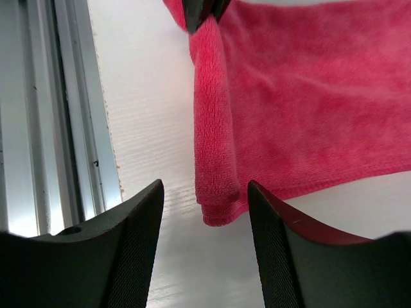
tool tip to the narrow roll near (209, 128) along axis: 2.0 cm
